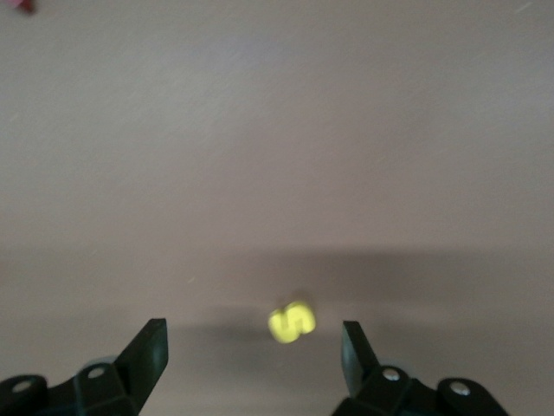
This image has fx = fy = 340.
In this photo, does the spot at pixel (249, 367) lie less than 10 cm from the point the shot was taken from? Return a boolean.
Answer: False
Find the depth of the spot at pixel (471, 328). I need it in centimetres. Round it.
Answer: 21
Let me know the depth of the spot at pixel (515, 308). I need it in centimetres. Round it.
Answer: 20
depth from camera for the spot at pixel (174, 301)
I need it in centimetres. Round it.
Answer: 21
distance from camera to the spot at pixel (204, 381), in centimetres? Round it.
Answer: 22
